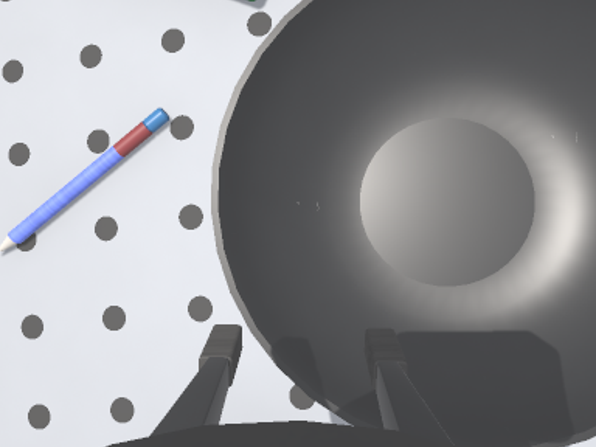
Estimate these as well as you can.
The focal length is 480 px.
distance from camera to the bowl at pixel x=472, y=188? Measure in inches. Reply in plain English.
Around 8.8 in.

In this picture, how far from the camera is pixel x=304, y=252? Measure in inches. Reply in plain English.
I'd say 8.8 in.

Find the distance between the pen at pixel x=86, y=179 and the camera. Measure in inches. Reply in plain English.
Close to 9.8 in.

